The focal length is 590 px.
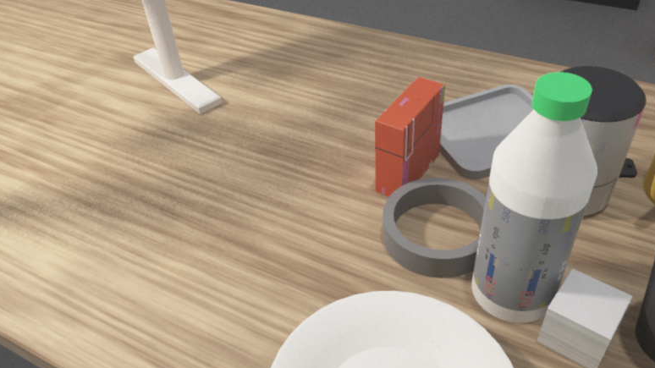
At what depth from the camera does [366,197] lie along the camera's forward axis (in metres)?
0.548

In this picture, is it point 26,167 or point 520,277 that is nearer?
point 520,277

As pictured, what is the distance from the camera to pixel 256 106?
668mm

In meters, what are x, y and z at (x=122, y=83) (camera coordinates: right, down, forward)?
(-0.252, -0.124, 0.722)

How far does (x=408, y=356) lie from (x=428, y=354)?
14 millimetres

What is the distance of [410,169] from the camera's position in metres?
0.528

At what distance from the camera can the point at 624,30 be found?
8.340 ft

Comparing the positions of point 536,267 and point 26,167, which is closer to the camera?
point 536,267

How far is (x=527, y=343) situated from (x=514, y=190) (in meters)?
0.133

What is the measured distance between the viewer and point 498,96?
25.41 inches

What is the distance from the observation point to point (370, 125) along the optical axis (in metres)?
0.628

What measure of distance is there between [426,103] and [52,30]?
601 mm

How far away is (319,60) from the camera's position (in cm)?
73.1

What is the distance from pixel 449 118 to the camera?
0.623m

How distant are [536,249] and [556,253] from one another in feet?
0.053

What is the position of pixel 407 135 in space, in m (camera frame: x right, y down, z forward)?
(0.067, -0.040, 0.495)
